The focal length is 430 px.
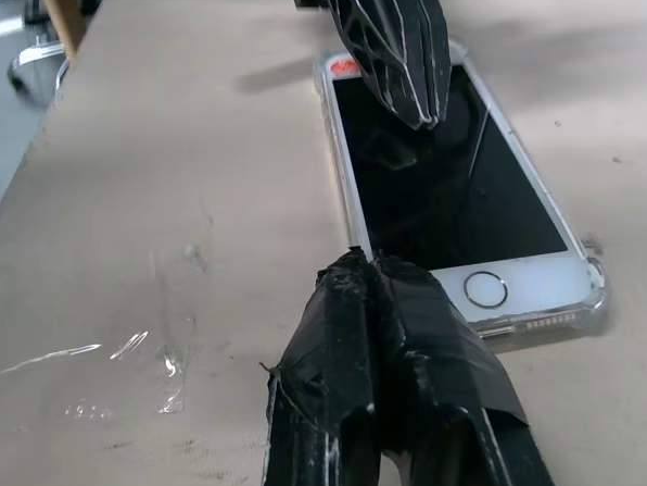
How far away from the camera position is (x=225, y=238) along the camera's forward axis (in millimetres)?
118

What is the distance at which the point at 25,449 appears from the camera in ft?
0.294

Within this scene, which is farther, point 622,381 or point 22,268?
point 22,268

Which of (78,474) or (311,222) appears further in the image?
(311,222)

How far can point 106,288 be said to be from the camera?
0.111 m

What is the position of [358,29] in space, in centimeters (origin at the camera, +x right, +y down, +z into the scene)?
(1.0, -6.3, 12.5)

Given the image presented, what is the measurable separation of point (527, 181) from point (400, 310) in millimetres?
72

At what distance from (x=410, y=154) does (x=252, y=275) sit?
0.056 meters

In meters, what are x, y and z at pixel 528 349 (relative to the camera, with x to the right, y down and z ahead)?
(0.045, 0.024, 0.095)

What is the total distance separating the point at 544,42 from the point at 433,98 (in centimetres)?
7.4

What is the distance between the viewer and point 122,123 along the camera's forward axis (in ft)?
0.485

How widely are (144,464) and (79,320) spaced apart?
41 millimetres

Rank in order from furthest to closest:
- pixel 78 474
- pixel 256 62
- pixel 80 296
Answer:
pixel 256 62 > pixel 80 296 > pixel 78 474

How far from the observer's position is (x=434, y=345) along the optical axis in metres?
0.062

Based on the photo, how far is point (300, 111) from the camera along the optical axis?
0.144 m

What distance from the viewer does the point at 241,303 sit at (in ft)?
0.348

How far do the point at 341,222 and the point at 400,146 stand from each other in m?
0.029

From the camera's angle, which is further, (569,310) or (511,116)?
(511,116)

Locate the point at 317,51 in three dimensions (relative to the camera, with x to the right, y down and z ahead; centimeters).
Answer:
(-0.2, -7.4, 16.4)

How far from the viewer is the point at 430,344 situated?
6.2cm

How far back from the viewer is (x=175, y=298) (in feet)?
0.356

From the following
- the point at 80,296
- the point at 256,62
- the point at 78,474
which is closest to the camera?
the point at 78,474
